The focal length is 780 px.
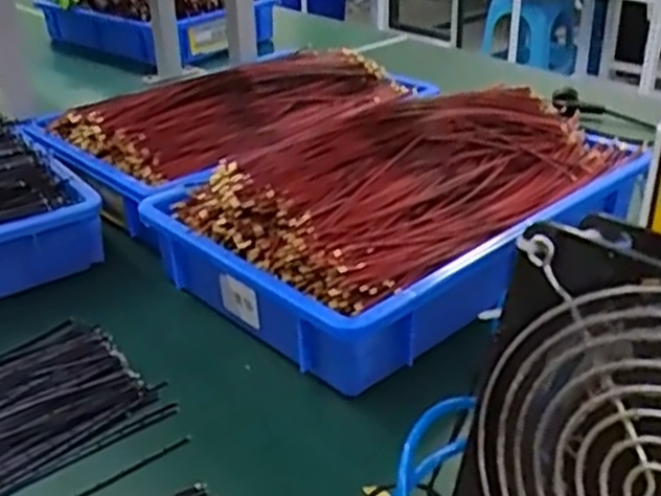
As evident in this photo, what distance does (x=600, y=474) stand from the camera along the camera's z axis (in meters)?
0.22

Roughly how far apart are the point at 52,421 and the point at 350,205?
0.28m

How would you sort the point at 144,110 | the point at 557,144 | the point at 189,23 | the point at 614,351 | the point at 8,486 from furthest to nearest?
the point at 189,23 → the point at 144,110 → the point at 557,144 → the point at 8,486 → the point at 614,351

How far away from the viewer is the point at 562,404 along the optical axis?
0.754ft

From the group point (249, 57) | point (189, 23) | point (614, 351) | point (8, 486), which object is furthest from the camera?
point (189, 23)

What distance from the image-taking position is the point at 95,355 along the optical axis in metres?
0.60

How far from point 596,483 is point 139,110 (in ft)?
2.40

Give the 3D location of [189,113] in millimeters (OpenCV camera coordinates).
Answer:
(-156, -149, 869)

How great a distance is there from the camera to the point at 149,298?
2.351 ft

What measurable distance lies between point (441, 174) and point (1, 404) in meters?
0.40

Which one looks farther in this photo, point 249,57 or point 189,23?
point 189,23

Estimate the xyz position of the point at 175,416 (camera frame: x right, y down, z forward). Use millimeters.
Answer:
(-116, 126, 579)

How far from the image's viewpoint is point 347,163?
2.204 ft

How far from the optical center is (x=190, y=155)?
83.6 centimetres

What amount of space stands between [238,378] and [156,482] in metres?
0.13

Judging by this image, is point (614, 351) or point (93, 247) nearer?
point (614, 351)

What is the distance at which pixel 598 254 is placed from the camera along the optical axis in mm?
220

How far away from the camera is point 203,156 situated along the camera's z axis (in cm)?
84.3

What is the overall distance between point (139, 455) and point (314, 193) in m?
0.24

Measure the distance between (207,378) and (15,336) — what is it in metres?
0.19

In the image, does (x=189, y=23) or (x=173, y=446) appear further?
(x=189, y=23)

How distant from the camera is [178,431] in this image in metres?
0.56

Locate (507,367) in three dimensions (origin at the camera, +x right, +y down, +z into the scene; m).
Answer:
(0.055, 0.037, 0.241)
